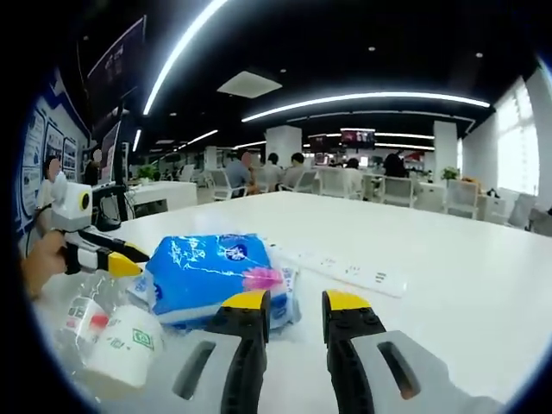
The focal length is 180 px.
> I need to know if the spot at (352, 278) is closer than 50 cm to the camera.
Yep
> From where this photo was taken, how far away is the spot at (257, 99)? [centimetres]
Approximately 386 cm.
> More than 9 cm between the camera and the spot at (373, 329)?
Nope
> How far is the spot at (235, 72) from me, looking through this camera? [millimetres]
2533 mm or so.
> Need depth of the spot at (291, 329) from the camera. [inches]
That's 6 in.
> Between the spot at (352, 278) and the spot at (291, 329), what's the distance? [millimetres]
Close to 121 mm.
